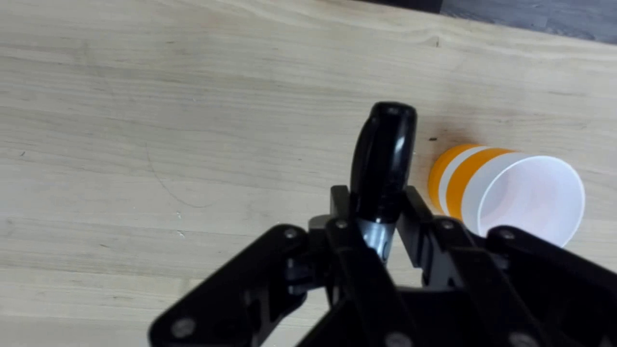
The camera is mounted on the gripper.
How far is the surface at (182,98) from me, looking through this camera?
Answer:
10.4 inches
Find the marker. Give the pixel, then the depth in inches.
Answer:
(383,164), 5.7 inches
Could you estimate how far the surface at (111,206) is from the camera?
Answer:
10.9 inches
